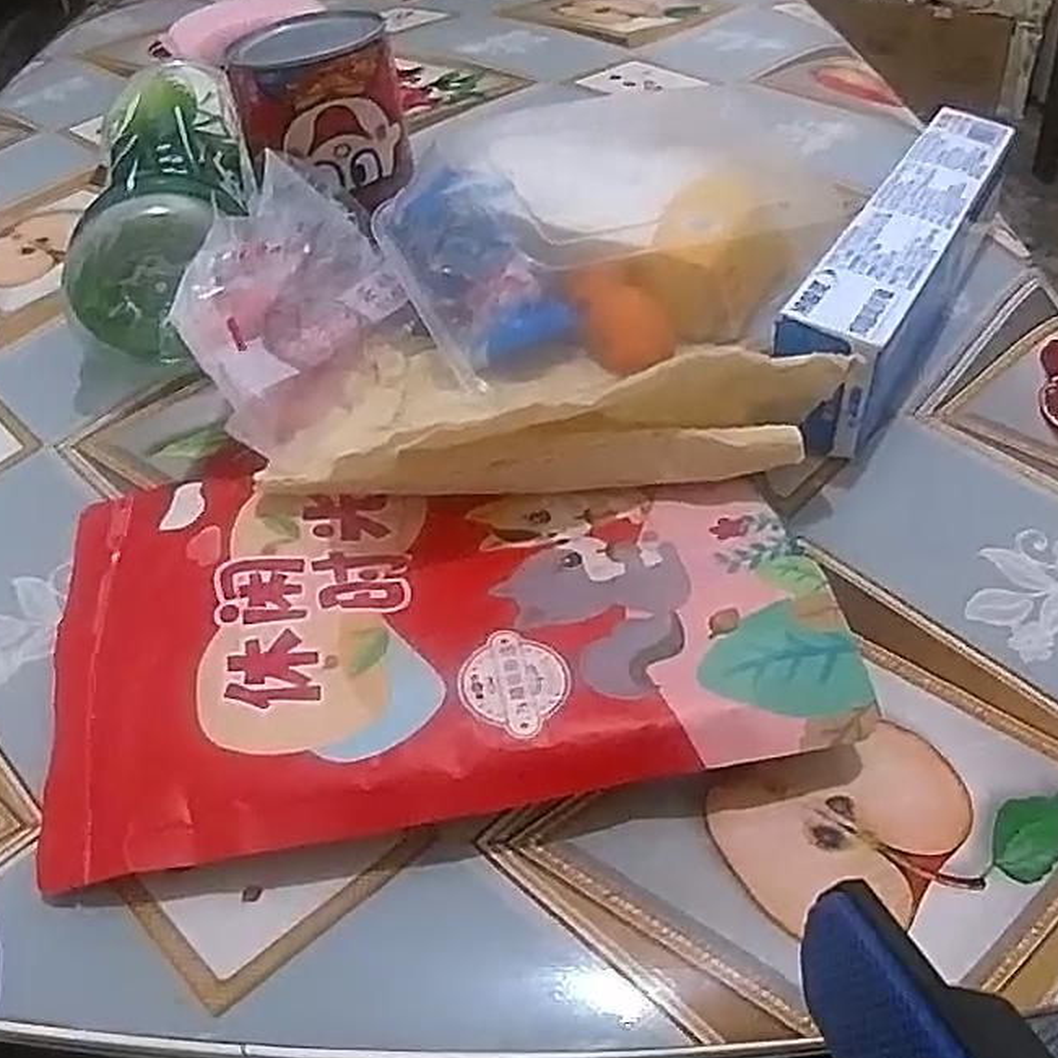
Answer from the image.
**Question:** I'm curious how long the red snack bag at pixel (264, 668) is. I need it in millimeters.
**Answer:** 205 millimeters.

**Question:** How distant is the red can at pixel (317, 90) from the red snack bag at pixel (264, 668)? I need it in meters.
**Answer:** 0.221 meters.

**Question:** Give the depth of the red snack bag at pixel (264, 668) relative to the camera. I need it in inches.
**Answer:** 9.8 inches.

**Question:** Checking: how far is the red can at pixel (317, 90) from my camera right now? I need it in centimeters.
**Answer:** 32.8 centimeters.

